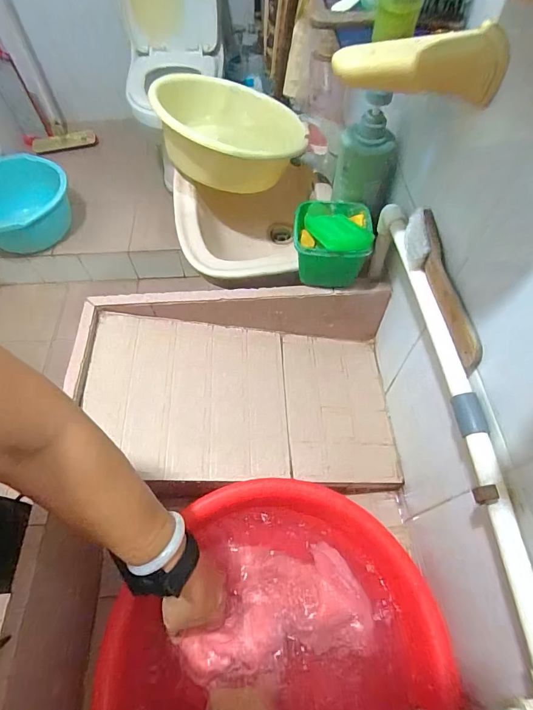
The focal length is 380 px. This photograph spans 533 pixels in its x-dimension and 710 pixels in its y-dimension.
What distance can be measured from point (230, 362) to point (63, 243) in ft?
4.142

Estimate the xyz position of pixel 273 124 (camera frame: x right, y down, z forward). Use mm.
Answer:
(15, -510, 841)

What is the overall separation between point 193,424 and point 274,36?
1.271 meters

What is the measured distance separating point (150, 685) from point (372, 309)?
590 mm

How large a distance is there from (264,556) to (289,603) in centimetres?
6.2

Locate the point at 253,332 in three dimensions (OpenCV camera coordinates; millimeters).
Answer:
(-23, -40, 669)

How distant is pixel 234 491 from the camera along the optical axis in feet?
1.676

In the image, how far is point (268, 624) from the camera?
1.566 feet

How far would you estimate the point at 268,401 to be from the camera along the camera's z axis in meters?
0.616

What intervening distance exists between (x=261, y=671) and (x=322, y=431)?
314 mm

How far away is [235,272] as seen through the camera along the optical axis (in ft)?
2.105

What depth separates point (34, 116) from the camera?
178.6 cm

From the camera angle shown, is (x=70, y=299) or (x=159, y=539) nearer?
(x=159, y=539)

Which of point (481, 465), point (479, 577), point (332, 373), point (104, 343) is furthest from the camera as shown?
point (332, 373)

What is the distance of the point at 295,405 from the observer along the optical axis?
62.4cm

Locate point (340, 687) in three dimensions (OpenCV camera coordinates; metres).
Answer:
(0.089, 0.398, 0.455)

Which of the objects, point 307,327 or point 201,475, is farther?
point 307,327

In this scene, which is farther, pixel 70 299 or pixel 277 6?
pixel 70 299

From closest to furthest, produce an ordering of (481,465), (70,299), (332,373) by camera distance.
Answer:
(481,465) → (332,373) → (70,299)

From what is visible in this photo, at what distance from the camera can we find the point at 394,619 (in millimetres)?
486

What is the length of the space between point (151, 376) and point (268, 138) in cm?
62.1

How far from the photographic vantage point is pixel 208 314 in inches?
24.93

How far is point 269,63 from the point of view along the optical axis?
1.261 meters
